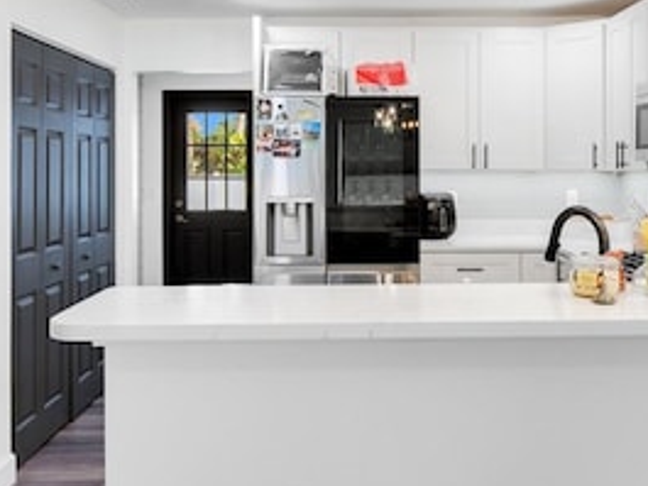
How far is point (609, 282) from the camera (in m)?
1.812
